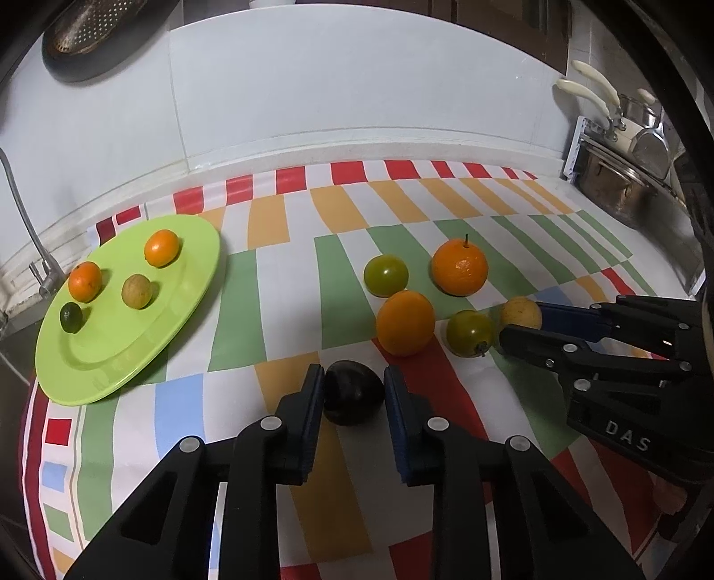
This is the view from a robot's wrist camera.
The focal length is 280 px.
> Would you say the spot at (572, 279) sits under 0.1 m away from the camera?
No
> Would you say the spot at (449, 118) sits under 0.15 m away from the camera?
No
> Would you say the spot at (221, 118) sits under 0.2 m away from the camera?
No
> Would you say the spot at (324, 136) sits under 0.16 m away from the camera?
No
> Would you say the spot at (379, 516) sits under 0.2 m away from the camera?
Yes
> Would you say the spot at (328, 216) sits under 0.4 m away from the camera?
Yes
